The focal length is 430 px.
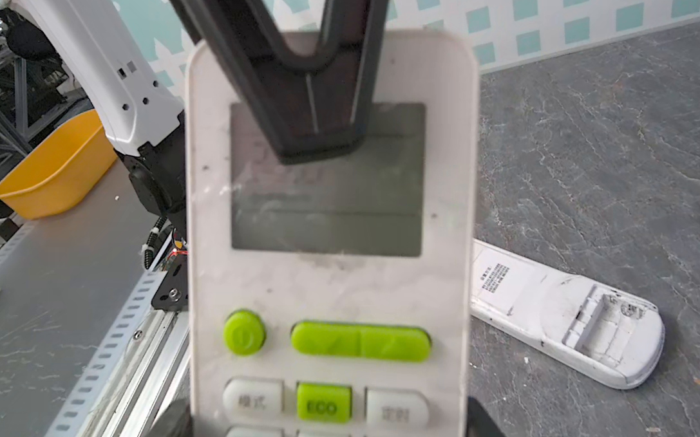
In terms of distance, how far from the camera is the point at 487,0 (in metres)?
0.578

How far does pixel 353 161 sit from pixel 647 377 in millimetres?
277

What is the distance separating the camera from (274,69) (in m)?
0.070

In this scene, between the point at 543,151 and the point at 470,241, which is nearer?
the point at 470,241

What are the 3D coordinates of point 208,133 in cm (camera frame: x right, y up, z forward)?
(-2.7, 1.5, 7.9)

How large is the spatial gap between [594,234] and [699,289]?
2.79 inches

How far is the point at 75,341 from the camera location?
0.467 meters

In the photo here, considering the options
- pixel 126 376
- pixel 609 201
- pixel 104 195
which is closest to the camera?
pixel 609 201

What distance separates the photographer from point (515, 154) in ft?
1.436

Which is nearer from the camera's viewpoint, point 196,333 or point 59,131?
point 196,333

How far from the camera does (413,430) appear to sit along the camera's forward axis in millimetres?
86

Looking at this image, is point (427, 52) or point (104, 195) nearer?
point (427, 52)

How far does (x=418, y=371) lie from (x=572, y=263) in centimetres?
29.6

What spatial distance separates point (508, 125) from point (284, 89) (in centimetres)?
44.7

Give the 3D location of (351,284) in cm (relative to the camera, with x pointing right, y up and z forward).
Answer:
(0.0, -1.1, 8.3)

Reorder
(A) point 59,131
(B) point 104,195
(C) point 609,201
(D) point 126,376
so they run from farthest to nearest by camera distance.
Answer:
(A) point 59,131, (B) point 104,195, (D) point 126,376, (C) point 609,201

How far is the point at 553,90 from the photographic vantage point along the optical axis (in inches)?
19.18

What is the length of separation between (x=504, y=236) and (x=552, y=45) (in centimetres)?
36.3

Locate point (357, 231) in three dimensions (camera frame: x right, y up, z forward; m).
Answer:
(0.001, -0.002, 0.081)

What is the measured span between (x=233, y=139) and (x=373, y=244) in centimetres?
3.2

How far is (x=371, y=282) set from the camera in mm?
83

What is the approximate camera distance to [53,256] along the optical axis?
0.615 m

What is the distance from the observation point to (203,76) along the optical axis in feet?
0.253
